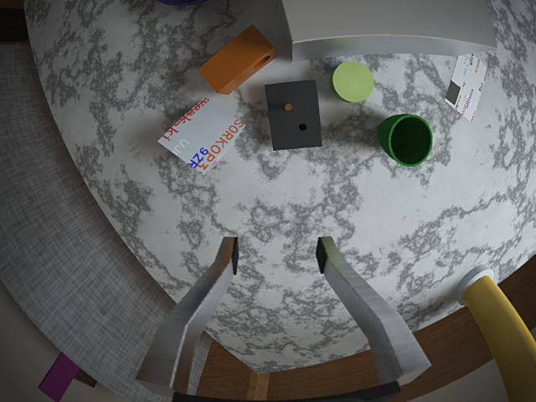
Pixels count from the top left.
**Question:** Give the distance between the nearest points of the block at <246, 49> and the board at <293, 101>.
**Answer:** 0.7 inches

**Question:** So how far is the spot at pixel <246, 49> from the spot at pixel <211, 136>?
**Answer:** 3.6 inches

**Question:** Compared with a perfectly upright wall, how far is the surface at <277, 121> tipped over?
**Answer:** 90°

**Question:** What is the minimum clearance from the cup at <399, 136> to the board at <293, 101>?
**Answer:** 2.3 inches

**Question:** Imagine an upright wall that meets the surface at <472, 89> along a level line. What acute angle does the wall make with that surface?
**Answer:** 90°

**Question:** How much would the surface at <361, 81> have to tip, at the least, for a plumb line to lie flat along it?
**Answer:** 90°

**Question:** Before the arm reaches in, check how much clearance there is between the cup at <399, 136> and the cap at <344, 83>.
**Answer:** 1.1 inches

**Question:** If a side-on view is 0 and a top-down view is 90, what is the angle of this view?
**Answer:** 66°

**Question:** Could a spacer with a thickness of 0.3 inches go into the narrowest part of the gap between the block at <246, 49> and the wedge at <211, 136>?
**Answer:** yep

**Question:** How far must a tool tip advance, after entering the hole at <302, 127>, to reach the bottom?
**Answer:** 0.3 inches

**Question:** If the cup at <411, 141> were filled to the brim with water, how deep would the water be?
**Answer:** 1.9 inches

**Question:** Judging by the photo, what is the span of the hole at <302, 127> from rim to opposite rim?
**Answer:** 0.3 inches

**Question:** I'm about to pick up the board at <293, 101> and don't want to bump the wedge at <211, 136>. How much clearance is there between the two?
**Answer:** 1.1 inches

